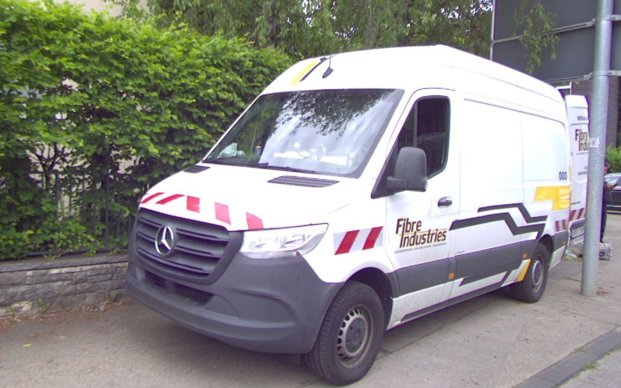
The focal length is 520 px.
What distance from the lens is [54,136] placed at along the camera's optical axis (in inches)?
162

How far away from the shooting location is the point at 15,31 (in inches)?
159

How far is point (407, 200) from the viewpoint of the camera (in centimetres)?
408

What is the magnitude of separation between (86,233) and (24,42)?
81.3 inches

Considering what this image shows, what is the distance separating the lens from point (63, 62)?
420 cm

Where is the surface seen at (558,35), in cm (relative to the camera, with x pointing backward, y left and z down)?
(-752, -328, -204)

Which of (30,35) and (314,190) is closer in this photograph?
(314,190)

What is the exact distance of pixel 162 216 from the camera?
3.75 metres

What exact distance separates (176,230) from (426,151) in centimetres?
182

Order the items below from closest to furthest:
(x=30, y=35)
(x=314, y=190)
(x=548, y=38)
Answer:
(x=314, y=190), (x=30, y=35), (x=548, y=38)

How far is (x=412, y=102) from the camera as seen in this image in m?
5.08

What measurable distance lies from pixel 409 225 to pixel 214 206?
153 cm

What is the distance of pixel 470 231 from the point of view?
16.1 feet

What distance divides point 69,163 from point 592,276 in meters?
6.39

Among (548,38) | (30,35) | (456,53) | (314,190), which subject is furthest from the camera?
(548,38)

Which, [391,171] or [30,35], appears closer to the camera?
[391,171]

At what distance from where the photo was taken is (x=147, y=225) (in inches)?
149

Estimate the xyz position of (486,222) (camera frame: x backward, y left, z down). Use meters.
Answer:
(-5.17, -1.61, 0.25)

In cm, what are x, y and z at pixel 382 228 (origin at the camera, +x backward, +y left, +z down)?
(-383, -50, 23)

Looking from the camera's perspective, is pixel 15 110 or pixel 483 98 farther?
pixel 483 98

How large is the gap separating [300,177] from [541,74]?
4043 mm

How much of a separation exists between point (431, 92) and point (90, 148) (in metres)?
2.99

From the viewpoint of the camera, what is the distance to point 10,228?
14.4 feet
